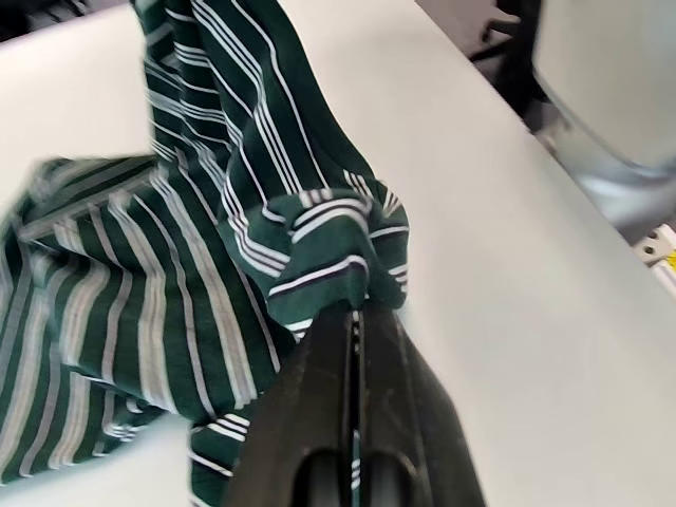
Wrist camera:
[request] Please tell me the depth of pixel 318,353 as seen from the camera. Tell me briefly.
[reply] The image puts pixel 318,353 at a depth of 0.067 m.
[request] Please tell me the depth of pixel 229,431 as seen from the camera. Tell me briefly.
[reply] The image puts pixel 229,431 at a depth of 0.157 m.
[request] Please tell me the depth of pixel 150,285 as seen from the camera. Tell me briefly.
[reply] The image puts pixel 150,285 at a depth of 0.199 m.
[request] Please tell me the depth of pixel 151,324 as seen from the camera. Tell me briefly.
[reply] The image puts pixel 151,324 at a depth of 0.182 m.
